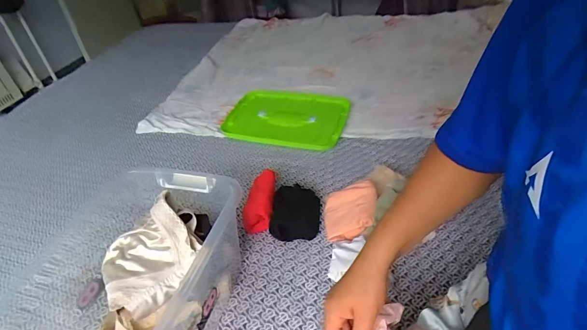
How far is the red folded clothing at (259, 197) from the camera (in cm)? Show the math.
Endpoints: (264, 169), (254, 234)
Physical size ≈ 12.9 cm
Size in the image = √((264 − 254)² + (234 − 169)²) = 66 px
Focal length ≈ 350 px
Depth = focal length × physical size ÷ size in the image = 350 × 12.9 ÷ 66 = 68.4 cm
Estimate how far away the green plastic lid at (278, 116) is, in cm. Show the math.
Endpoints: (229, 112), (345, 126)
Physical size ≈ 34.3 cm
Size in the image = √((345 − 229)² + (126 − 112)²) = 117 px
Depth = focal length × physical size ÷ size in the image = 350 × 34.3 ÷ 117 = 102.6 cm
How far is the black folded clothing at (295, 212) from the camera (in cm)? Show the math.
Endpoints: (295, 183), (295, 240)
Physical size ≈ 11.1 cm
Size in the image = 240 − 183 = 57 px
Depth = focal length × physical size ÷ size in the image = 350 × 11.1 ÷ 57 = 68.2 cm
